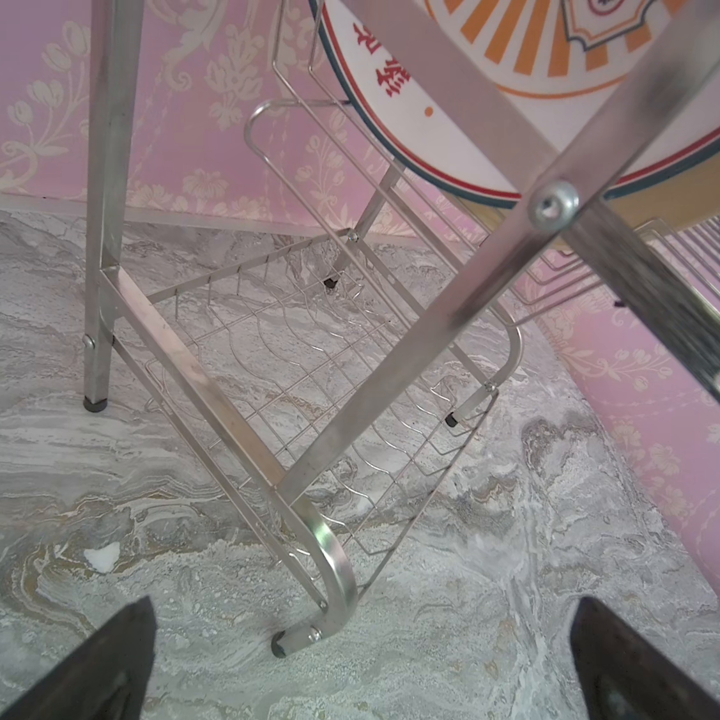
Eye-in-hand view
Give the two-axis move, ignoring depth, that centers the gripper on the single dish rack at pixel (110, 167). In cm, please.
left 11.6 cm, then up 7.9 cm
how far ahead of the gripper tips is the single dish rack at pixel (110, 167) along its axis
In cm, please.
about 15.4 cm
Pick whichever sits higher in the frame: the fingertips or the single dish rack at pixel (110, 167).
the single dish rack at pixel (110, 167)
